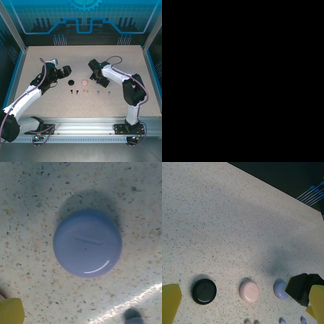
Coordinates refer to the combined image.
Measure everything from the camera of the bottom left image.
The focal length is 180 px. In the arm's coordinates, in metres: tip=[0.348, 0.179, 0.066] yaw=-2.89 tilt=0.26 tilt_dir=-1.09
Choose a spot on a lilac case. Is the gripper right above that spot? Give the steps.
Lilac case: at (87, 243)
Spot straight below the gripper: (107, 277)
Gap right in the image ≈ -0.013 m
Gap up in the image ≈ 0.026 m
Image right, in the arm's axes = (cos(yaw), sin(yaw)) = (cos(-2.89), sin(-2.89)) = (-0.969, -0.249)
Image up, in the arm's axes = (-sin(yaw), cos(yaw)) = (0.249, -0.969)
Move = gap right × image right + gap up × image up = -0.013 × (-0.969, -0.249) + 0.026 × (0.249, -0.969) = (0.019, -0.022) m
New position = tip + move = (0.348, 0.179) + (0.019, -0.022) = (0.367, 0.157) m
Length of the move = √(0.019² + (-0.022)²) = 0.029 m
Lined up (within 0.02 m)? 0.029 ≥ 0.02, so no
